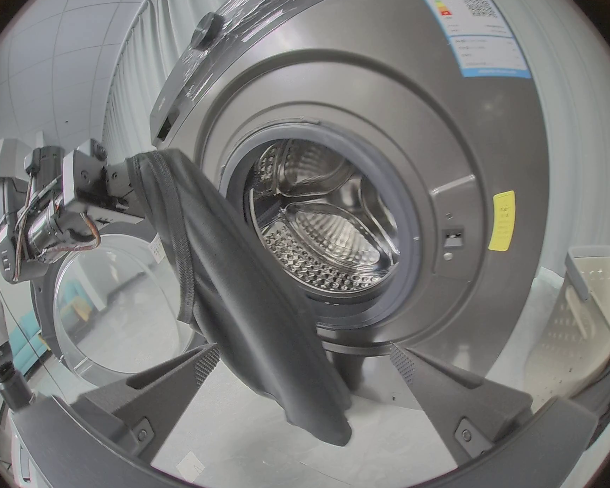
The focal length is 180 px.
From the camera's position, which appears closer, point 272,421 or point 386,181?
point 386,181

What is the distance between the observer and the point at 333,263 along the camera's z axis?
0.590 m

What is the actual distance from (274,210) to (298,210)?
0.076 meters

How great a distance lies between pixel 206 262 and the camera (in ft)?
0.442

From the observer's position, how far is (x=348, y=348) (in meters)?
0.301

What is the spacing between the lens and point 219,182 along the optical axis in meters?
0.279

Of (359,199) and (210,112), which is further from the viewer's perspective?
(359,199)

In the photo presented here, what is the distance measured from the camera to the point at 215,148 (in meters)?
0.253

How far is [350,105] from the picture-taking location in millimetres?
144

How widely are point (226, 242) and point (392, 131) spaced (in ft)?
0.559

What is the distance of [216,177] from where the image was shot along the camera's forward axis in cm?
28.3

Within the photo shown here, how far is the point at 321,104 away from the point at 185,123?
0.243 m

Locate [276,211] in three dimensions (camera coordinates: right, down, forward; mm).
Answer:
(-94, -109, 595)

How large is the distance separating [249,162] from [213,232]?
171mm

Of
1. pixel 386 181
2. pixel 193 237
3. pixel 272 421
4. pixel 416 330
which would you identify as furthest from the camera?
pixel 272 421

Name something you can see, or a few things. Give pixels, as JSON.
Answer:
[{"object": "garment", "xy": [244, 287]}]

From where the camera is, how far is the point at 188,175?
13.4 centimetres

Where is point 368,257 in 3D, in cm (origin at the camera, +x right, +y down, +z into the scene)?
(19.5, 4.1, 54.6)
